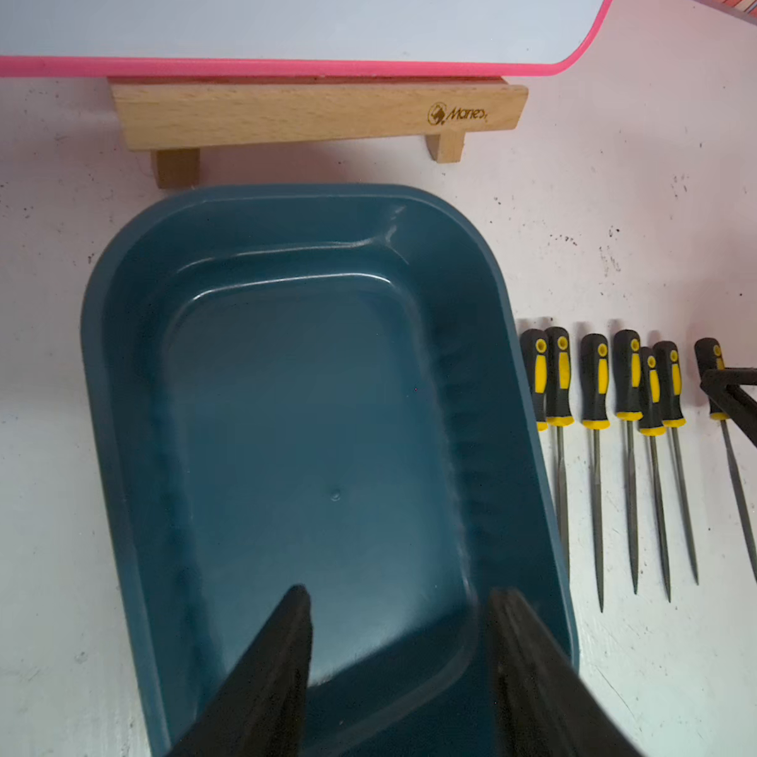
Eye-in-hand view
- how far is the wooden stand at (316,115) in front of gripper along the direction its pointing
(A) 296 mm (B) 142 mm
- B
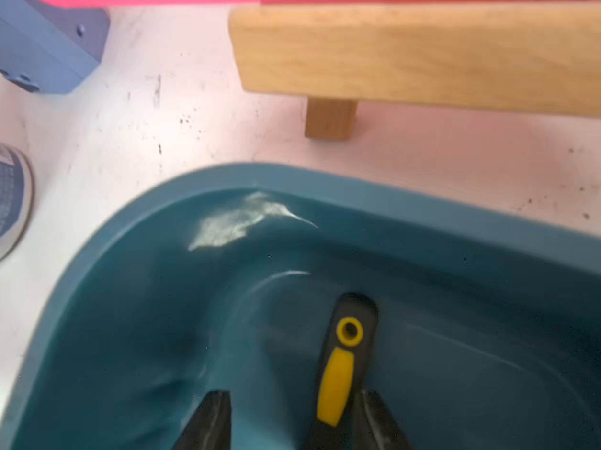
- how far is the wooden stand at (500,60) in front of gripper along the direction its pointing
- 15 mm
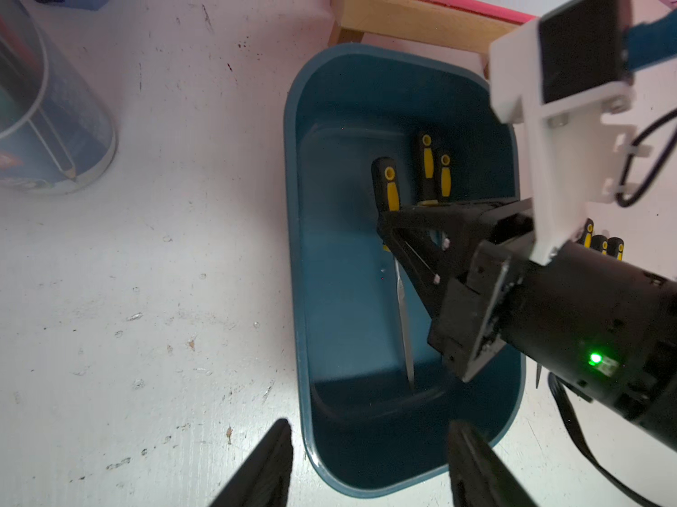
- how far is the storage box at (298,262) in front of gripper along the direction its pointing
(A) 78 mm (B) 155 mm (C) 625 mm (D) 312 mm
- A
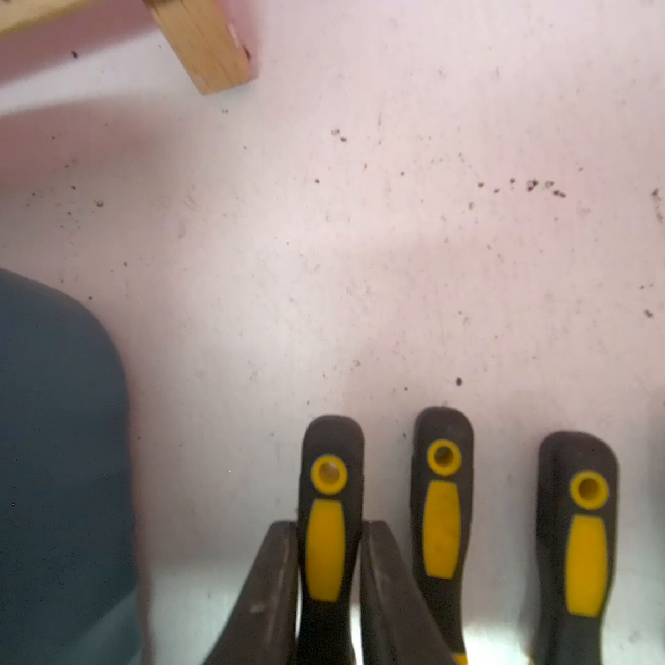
- how far is the wooden stand at (202,47) in front of gripper along the direction its pointing
(A) 79 mm (B) 120 mm
- A
